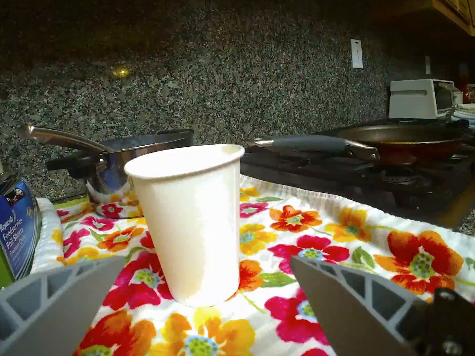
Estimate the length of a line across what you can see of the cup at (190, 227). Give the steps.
Physical span ~ 12.5 cm
Opposite edges: (183, 147), (198, 306)
Span in pixels = sqrt((198 - 183)**2 + (306 - 147)**2) = 160 px
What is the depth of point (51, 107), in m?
0.51
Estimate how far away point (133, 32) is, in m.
0.55
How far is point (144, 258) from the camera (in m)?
0.25
